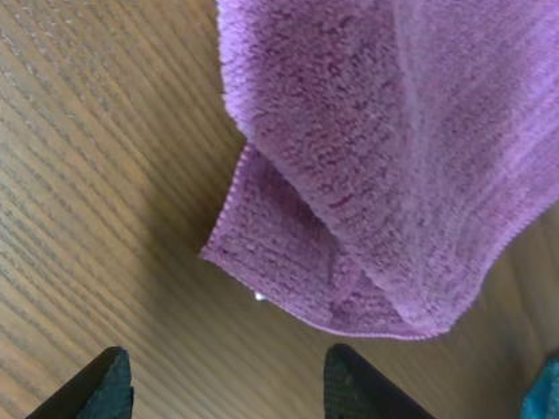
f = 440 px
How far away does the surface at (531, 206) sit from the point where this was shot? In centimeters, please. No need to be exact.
21 cm.
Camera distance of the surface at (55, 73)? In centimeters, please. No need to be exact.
11 cm.
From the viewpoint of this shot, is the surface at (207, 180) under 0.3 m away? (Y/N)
Y.
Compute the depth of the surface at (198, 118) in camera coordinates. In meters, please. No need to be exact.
0.14 m.
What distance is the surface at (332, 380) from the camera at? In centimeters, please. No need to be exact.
9 cm.
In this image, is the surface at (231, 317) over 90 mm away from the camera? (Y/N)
Y.
